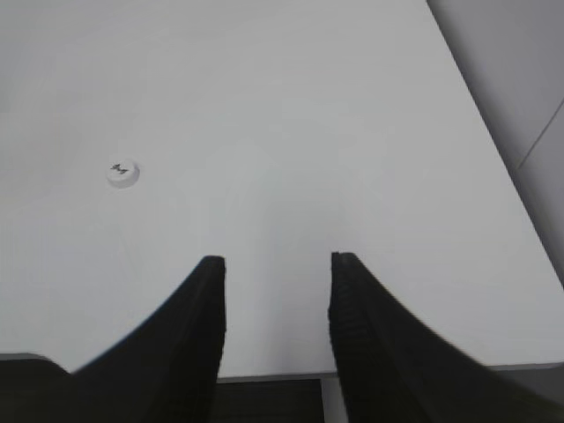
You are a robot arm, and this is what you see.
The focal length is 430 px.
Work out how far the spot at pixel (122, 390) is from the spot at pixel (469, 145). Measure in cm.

51.1cm

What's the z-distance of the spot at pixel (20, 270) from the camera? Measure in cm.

37.5cm

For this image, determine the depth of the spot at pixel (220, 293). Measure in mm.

107mm

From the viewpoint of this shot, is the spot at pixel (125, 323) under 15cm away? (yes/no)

No

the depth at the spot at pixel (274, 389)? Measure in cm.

33.7cm

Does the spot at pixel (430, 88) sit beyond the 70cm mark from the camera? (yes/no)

No

